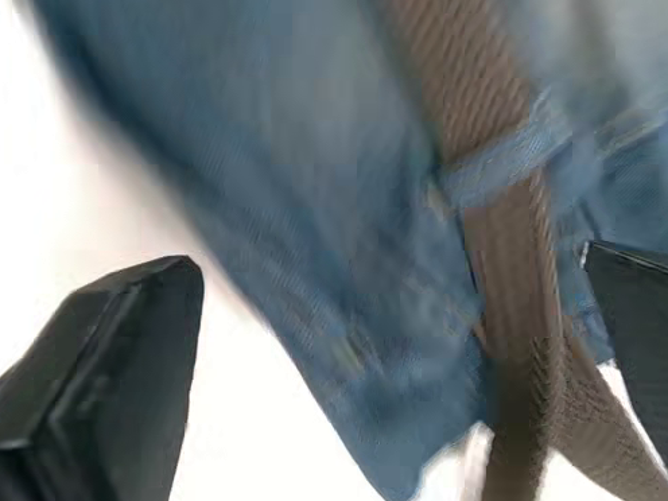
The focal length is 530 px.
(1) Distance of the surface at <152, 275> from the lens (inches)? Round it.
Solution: 3 in
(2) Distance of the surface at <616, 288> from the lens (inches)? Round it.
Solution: 3 in
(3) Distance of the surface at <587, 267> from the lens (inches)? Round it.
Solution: 4 in
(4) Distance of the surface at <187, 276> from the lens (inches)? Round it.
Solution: 4 in
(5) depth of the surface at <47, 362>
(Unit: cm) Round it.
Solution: 6 cm
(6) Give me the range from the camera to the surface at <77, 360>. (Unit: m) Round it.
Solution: 0.06 m
